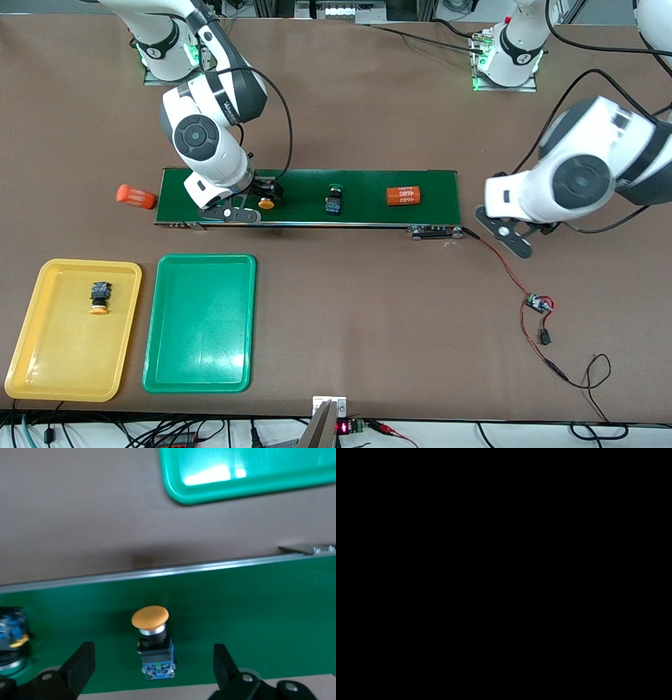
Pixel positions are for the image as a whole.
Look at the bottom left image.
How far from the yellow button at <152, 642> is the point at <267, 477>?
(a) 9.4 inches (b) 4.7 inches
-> a
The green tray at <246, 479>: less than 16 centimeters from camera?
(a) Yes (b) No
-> b
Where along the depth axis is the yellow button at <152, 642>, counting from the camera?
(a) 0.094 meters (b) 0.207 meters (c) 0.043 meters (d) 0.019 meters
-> b
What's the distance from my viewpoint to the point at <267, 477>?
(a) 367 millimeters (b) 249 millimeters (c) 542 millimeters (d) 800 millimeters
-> b
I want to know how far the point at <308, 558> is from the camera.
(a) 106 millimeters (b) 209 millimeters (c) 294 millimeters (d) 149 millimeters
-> b
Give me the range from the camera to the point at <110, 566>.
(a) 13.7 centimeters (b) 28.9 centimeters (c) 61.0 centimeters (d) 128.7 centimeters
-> b
